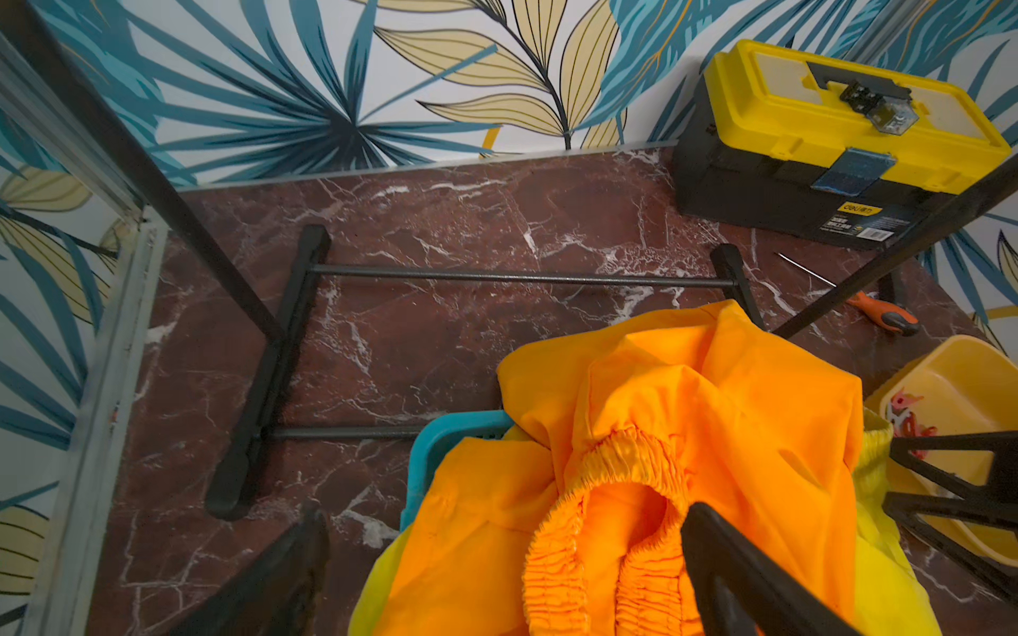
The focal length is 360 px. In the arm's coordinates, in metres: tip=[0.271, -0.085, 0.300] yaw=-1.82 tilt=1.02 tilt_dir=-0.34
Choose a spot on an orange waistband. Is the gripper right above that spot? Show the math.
Orange waistband: pixel (605, 494)
Where the gripper would land: (471, 536)
Offset right in the picture ≈ 0.082 m
Offset up in the picture ≈ 0.021 m
Picture right, in the arm's axes = (cos(yaw), sin(yaw)) = (cos(-1.82), sin(-1.82)) = (-0.247, -0.969)
Picture up, in the arm's axes = (-sin(yaw), cos(yaw)) = (0.969, -0.247)
Move = offset right × picture right + offset up × picture up = 0.082 × (-0.247, -0.969) + 0.021 × (0.969, -0.247) = (0.000, -0.085) m
Target = tip + move = (0.271, -0.085) + (0.000, -0.085) = (0.271, -0.170) m
Distance to move = √(0.000² + (-0.085)²) = 0.085 m
Lined up (within 0.02 m)? 0.085 ≥ 0.02, so no
